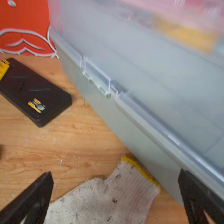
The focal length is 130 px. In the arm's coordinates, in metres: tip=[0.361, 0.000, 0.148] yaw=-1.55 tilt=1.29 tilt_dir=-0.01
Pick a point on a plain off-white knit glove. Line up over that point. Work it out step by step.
Plain off-white knit glove: pixel (104, 198)
Where the gripper would land: (106, 215)
Gap right in the image ≈ -0.004 m
Gap up in the image ≈ 0.018 m
Image right, in the arm's axes = (cos(yaw), sin(yaw)) = (cos(-1.55), sin(-1.55)) = (0.021, -1.000)
Image up, in the arm's axes = (-sin(yaw), cos(yaw)) = (1.000, 0.021)
Move = gap right × image right + gap up × image up = -0.004 × (0.021, -1.000) + 0.018 × (1.000, 0.021) = (0.018, 0.004) m
Target = tip + move = (0.361, 0.000) + (0.018, 0.004) = (0.379, 0.004) m
Distance to move = √(0.018² + 0.004²) = 0.018 m
Lined up to begin with (within 0.02 m)? 0.018 < 0.02, so yes
